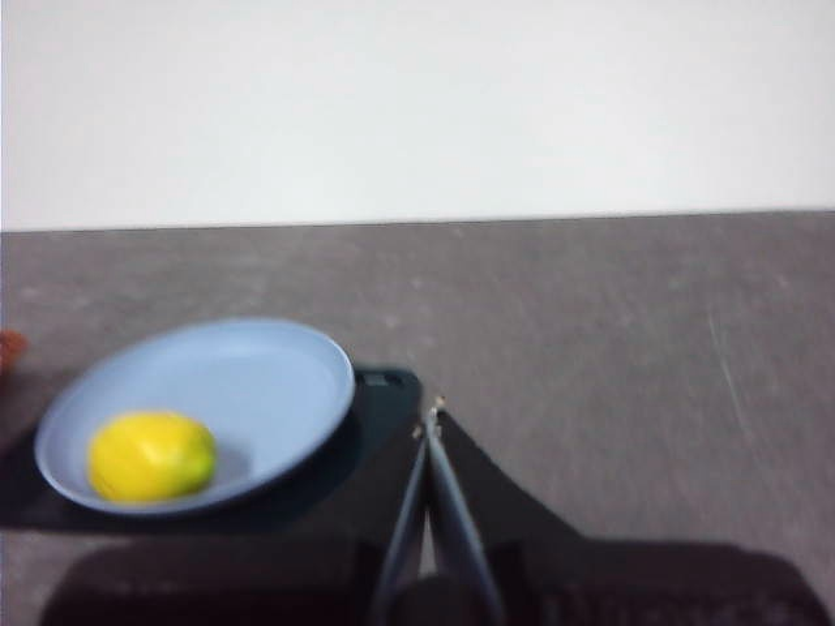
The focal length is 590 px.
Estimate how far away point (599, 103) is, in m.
0.687
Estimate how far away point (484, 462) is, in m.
0.103
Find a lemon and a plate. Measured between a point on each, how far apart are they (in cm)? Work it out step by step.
Lemon: pixel (150, 457), depth ≈ 31.1 cm
Plate: pixel (262, 378), depth ≈ 43.9 cm
Gap in the image plane ≈ 3.5 cm
Depth gap = 43.9 − 31.1 = 12.8 cm
Straight-line distance = √(gap in the image plane² + depth gap²) = √(3.5² + 12.8²) = 13.3 cm
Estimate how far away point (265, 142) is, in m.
0.734
